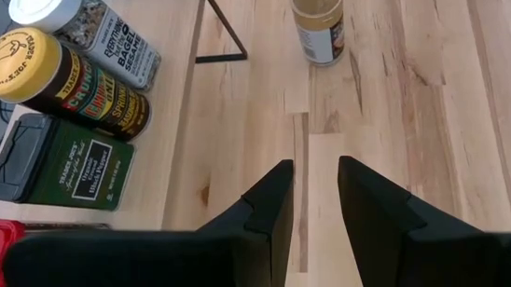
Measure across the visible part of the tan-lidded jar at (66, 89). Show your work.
Real span ≈ 4.4 cm
Edges: (57, 116), (78, 55)
Apparent span = √((78 − 57)² + (116 − 55)²) = 65 px
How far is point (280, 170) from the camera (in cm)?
9.7
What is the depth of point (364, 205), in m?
0.08
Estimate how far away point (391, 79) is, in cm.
40.3
